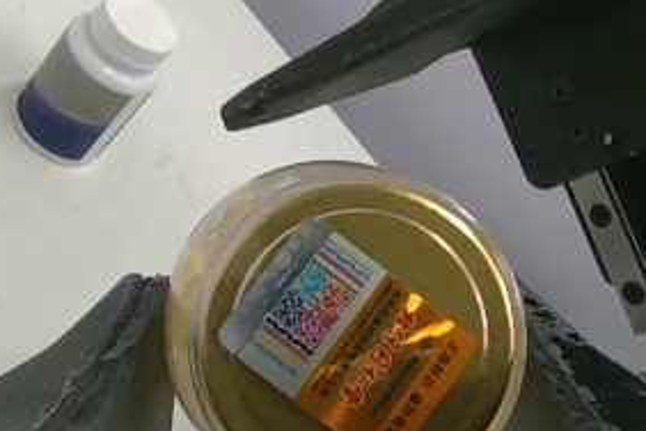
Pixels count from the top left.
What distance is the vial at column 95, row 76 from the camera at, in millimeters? 414 mm, roughly.
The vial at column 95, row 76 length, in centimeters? Looks like 9.4 cm.
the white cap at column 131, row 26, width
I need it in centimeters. 3.7 cm, roughly.
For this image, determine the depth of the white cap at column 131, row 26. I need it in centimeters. 41.1 cm.
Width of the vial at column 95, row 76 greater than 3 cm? yes
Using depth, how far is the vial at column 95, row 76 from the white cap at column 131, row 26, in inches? It comes to 1.1 in.
